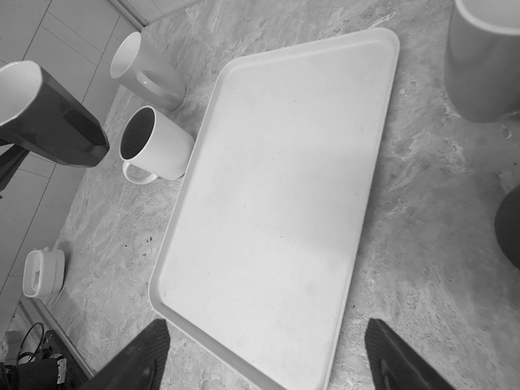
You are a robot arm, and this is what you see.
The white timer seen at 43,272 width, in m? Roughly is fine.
about 0.09 meters

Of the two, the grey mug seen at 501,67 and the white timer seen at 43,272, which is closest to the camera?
the grey mug

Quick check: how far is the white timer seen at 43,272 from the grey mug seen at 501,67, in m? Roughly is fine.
about 0.72 meters

